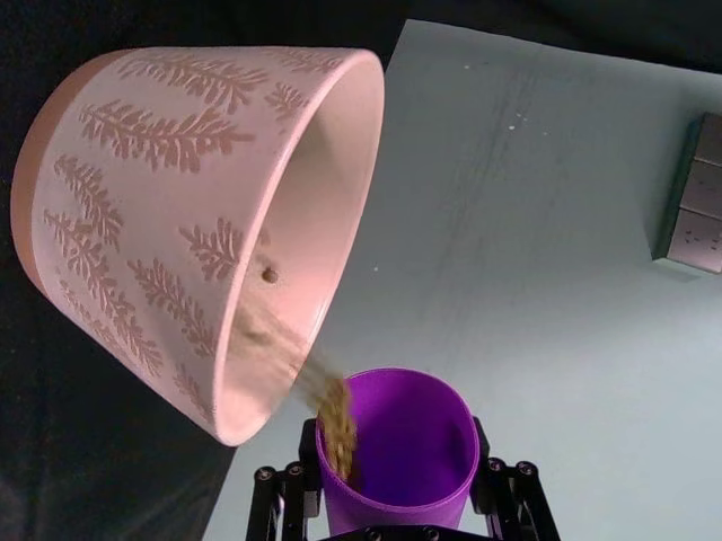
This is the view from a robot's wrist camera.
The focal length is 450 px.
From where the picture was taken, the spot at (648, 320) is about 72 centimetres away.
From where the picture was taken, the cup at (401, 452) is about 17 centimetres away.
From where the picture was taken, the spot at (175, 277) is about 10 centimetres away.
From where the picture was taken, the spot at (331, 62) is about 11 centimetres away.
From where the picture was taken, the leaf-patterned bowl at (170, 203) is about 10 centimetres away.
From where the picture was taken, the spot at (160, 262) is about 10 centimetres away.
